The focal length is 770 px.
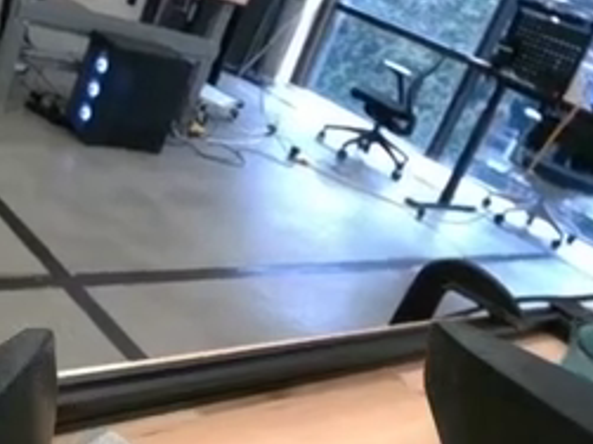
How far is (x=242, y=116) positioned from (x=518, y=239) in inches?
71.80

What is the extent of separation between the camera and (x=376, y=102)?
16.397 ft

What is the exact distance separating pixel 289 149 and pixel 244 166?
74.1 centimetres

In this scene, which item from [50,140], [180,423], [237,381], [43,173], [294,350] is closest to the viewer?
[180,423]

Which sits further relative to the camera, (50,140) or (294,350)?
(50,140)

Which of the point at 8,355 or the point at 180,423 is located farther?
the point at 180,423

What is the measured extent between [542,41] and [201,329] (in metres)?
2.652

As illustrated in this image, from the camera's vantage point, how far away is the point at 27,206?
2504mm

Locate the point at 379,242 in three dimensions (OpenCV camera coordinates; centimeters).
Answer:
(37.1, 9.6, 374.2)

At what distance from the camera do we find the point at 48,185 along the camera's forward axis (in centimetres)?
275.2

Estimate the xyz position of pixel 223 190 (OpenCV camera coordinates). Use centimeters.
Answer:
(-34.6, -14.6, 351.1)

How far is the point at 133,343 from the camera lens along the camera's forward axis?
6.579 feet

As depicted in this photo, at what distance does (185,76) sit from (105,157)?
543mm

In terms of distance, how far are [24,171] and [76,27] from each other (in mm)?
815

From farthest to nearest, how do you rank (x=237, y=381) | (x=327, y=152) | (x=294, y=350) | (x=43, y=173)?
(x=327, y=152) → (x=43, y=173) → (x=294, y=350) → (x=237, y=381)

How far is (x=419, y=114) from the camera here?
523.7 cm

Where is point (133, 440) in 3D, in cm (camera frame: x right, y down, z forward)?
(-8.2, 11.0, 37.6)

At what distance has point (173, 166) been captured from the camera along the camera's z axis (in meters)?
3.556

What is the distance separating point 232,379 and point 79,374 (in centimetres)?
10.7

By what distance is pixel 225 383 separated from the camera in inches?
17.75

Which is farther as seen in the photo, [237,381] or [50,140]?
[50,140]

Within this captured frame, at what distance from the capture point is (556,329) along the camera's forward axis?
2.705 ft

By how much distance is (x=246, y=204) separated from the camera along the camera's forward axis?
3469 millimetres
